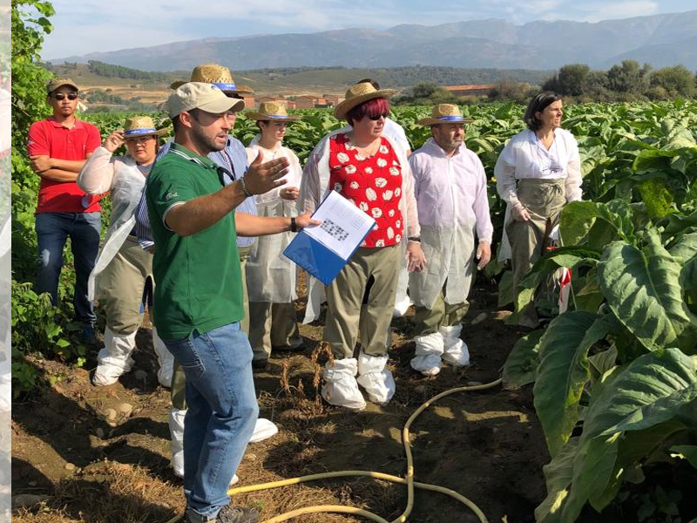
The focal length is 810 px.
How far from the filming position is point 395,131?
6.40 metres

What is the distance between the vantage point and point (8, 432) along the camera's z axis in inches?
174

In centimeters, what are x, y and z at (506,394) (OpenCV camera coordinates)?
(102, 86, 524)

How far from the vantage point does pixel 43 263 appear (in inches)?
218

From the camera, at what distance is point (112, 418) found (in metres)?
4.96

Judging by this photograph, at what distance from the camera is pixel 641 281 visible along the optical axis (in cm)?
273

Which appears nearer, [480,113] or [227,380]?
[227,380]

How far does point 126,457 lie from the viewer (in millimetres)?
4424

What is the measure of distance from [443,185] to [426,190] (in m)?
0.12

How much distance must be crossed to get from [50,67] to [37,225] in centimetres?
286

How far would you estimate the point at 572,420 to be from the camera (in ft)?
9.32

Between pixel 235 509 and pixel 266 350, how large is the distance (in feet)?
7.19

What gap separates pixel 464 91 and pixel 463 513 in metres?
49.7

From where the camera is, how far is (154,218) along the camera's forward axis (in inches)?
125

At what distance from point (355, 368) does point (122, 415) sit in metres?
1.46

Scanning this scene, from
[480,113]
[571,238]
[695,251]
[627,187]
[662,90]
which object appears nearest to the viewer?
[695,251]

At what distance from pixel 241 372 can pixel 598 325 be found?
4.65 ft

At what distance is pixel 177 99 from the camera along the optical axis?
3168mm

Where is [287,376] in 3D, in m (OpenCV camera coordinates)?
(-0.40, 0.75, 5.28)

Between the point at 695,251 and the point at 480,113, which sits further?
the point at 480,113

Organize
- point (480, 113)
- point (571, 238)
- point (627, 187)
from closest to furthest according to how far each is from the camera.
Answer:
point (571, 238) → point (627, 187) → point (480, 113)

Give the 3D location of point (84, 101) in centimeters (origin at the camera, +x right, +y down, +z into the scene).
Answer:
(-199, -120, 613)

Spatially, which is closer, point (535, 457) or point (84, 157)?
point (535, 457)
